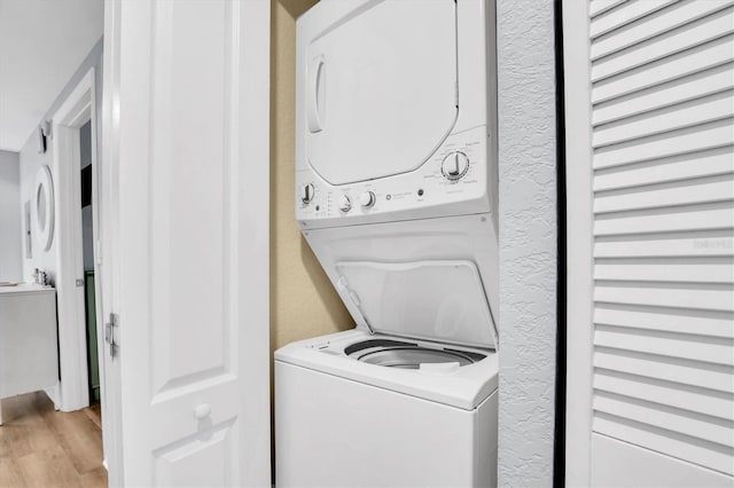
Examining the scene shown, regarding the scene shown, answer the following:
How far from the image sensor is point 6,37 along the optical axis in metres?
2.81

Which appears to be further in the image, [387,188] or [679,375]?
[387,188]

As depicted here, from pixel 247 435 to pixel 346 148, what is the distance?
1105 millimetres

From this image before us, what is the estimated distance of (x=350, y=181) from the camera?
1.37 metres

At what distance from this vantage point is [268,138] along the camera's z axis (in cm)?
147

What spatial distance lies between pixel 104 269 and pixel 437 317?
116 cm

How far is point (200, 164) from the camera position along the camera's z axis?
124 cm

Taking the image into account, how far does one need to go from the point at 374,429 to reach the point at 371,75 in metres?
1.16

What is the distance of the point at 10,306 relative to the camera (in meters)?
3.49

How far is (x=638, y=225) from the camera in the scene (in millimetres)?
598

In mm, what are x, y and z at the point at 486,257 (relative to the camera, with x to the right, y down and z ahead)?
(385, 42, 1210)

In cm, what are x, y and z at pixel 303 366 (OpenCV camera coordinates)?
(-23, 44, 137)

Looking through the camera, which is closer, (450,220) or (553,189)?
(553,189)

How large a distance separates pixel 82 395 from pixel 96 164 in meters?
2.33

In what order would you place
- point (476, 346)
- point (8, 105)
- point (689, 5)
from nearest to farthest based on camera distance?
point (689, 5) → point (476, 346) → point (8, 105)

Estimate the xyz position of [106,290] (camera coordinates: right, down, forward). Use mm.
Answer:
(-810, 144, 1169)

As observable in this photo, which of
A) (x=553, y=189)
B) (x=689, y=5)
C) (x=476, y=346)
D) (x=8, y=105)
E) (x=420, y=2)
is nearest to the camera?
(x=689, y=5)

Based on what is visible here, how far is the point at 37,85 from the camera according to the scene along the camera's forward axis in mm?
3568

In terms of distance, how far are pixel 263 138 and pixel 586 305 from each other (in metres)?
1.21

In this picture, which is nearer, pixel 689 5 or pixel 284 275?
pixel 689 5

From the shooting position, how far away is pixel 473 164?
1051mm

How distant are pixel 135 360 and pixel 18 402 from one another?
4336 millimetres

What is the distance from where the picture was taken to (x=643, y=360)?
591 mm
